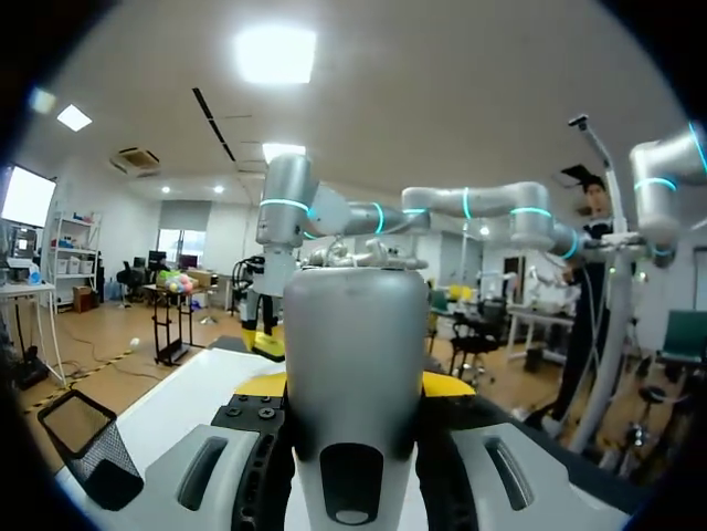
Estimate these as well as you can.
In the depth comparison of the spot at pixel 248,172 and the spot at pixel 540,160, the closer one is the spot at pixel 540,160.
Along the camera's viewing axis, the spot at pixel 379,184 is 380 cm out.
From the viewpoint of this photo, the spot at pixel 411,410 is 7 cm away.
Straight-line distance, the spot at pixel 431,100 to the spot at pixel 411,410: 237 cm.
